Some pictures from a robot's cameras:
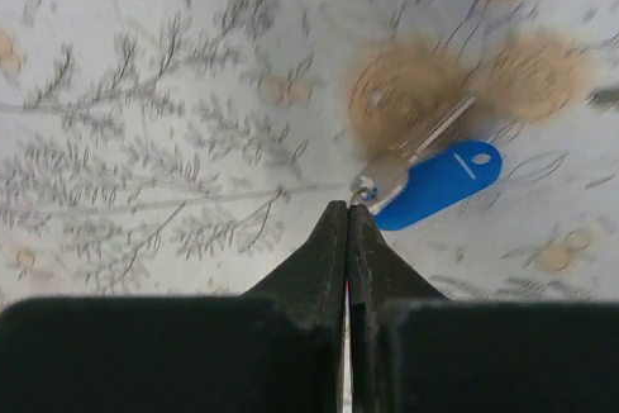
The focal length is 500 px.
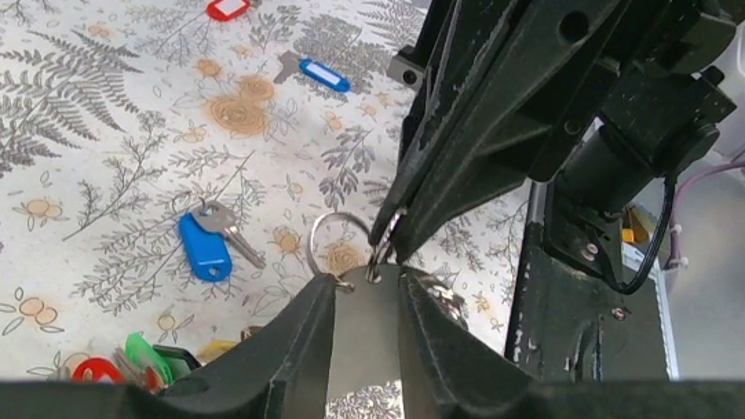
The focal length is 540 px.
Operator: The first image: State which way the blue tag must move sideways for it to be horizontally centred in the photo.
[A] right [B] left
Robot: B
